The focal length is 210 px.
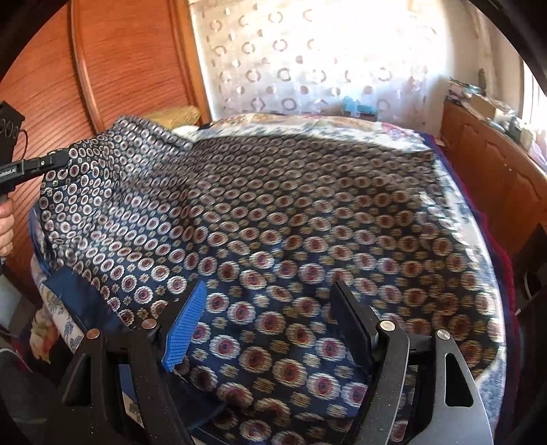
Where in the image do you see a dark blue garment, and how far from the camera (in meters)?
[274, 212], 0.193 meters

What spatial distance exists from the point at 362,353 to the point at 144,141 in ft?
1.457

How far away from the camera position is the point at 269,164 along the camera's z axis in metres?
0.258

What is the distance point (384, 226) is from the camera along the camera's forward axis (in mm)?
156

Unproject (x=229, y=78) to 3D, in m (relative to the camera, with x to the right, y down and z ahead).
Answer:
(-0.404, -1.532, 1.747)

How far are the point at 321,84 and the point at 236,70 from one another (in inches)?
33.99

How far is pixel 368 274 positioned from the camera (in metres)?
0.134

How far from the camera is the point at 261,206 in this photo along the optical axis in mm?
205

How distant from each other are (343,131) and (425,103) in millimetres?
1235

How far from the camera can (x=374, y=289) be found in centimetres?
12.5

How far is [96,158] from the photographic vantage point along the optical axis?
0.271 m

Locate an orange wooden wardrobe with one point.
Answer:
(113,62)

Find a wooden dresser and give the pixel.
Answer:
[492,164]

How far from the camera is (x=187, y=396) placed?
0.090 m

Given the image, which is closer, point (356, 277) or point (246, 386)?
point (246, 386)

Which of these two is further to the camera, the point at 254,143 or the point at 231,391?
the point at 254,143

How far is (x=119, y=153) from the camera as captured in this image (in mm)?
303

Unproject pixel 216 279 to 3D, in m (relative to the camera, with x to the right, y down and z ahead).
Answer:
(-0.040, 0.040, 0.154)

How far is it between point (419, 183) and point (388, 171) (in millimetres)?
39

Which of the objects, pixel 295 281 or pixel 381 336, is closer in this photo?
pixel 381 336
